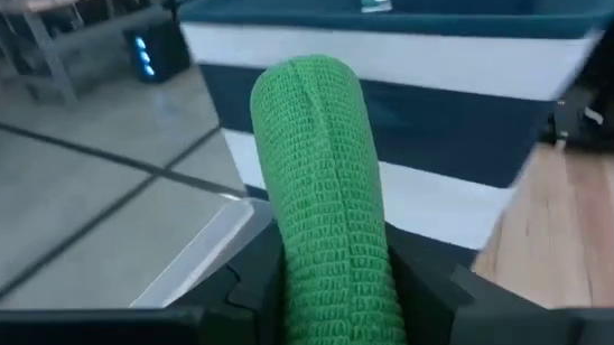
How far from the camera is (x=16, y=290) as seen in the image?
1340 millimetres

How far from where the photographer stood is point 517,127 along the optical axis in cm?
20.7

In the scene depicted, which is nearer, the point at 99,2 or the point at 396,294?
the point at 396,294

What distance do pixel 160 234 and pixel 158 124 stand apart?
1.165 meters

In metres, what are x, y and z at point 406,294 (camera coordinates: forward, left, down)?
(0.078, -0.021, 0.026)

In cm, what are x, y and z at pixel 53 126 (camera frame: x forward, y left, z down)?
(258.4, 184.9, -33.9)

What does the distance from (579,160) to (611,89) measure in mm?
100

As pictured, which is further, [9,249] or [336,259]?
[9,249]

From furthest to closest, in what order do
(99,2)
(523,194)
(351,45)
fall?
1. (99,2)
2. (523,194)
3. (351,45)

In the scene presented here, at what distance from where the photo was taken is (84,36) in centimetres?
289.4

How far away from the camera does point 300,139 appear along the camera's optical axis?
0.327ft

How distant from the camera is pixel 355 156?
99mm

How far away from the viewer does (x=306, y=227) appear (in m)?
0.089

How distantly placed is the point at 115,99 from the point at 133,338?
131.03 inches

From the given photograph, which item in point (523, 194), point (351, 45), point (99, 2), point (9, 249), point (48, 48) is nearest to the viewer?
point (351, 45)

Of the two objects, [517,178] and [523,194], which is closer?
[517,178]

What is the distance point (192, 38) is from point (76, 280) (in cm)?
143.6

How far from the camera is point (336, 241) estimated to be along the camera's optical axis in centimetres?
8.5

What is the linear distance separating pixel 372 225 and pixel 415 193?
7.66 inches

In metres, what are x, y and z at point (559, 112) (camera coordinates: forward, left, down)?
(0.559, -0.387, -0.092)

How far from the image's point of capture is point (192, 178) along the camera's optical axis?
1.904 m

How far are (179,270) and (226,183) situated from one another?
151.8 cm

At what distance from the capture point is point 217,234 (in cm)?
36.9
